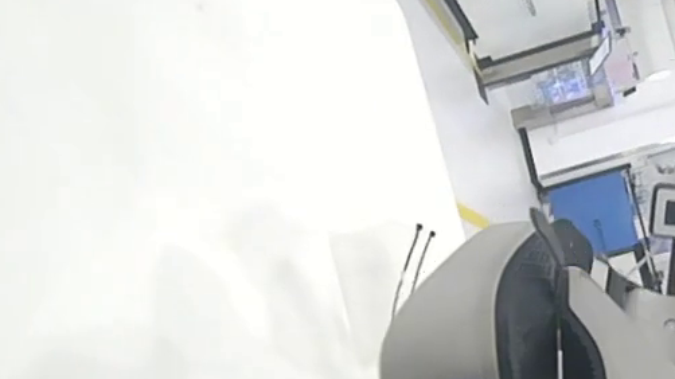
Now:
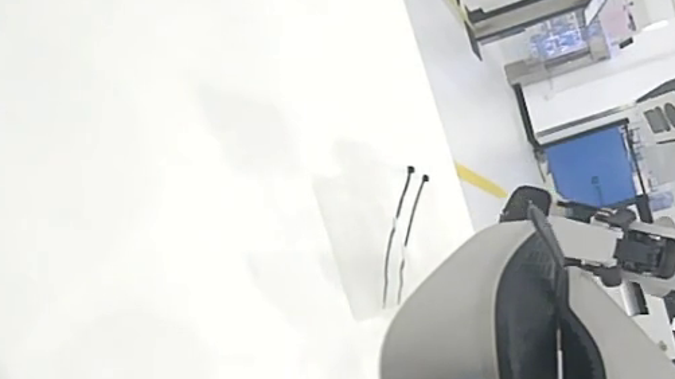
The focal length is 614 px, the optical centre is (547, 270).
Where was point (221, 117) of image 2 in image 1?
[249, 174]
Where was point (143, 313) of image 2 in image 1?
[176, 351]
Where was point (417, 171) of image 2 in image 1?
[425, 228]
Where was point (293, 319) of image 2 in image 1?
[305, 358]
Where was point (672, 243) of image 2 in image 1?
moved
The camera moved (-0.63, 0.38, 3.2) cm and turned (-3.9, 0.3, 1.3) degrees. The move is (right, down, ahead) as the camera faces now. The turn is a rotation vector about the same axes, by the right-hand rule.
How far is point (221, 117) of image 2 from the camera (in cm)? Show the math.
Match in image 1: (249, 174)
Lens distortion: small
With the camera's turn undone = (249, 174) rotated by (3.9, -0.3, -1.3) degrees = (239, 137)
Parallax in y = 137 − 117 = 20 px
Pixels from centre = 137 − 270 = -133 px
Depth = (focal length × move down − pixels from centre × move ahead) ÷ parallax = (614 × 0.38 − (-133) × 3.2) ÷ 20 = (233.32 − (-425.6)) ÷ 20 = 658.92 ÷ 20 = 32.9 cm
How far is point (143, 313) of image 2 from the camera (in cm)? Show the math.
Match in image 1: (176, 351)
Lens distortion: small
With the camera's turn undone = (176, 351) rotated by (3.9, -0.3, -1.3) degrees = (176, 317)
Parallax in x = 176 − 143 = 33 px
Pixels from centre = 176 − 547 = -371 px
Depth = (focal length × move right − pixels from centre × move ahead) ÷ parallax = (614 × (-0.63) − (-371) × 3.2) ÷ 33 = (-386.82 − (-1187.2)) ÷ 33 = 800.38 ÷ 33 = 24.3 cm
